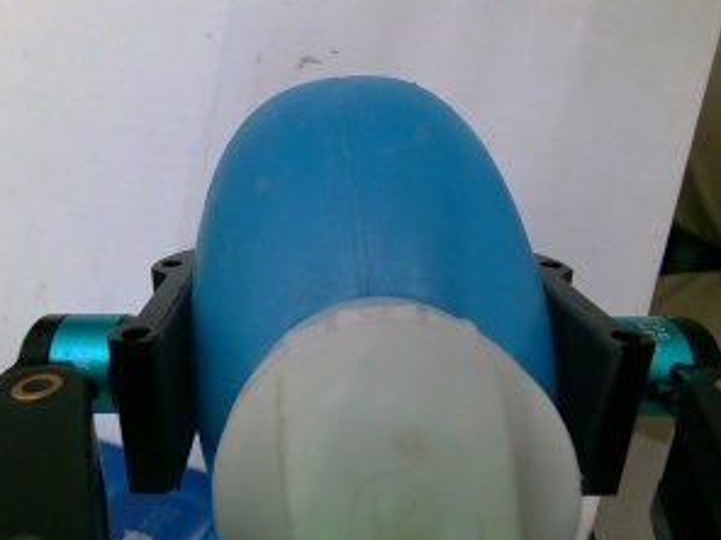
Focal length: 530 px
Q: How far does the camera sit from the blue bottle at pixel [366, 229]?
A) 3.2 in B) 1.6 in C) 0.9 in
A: A) 3.2 in
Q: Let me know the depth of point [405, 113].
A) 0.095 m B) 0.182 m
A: A) 0.095 m
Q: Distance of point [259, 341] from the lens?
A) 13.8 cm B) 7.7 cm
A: B) 7.7 cm
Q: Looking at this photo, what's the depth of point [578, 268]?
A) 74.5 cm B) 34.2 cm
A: B) 34.2 cm
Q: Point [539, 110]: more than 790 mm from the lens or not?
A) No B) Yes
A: A) No
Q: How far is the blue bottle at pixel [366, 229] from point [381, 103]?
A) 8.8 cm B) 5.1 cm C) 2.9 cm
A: C) 2.9 cm
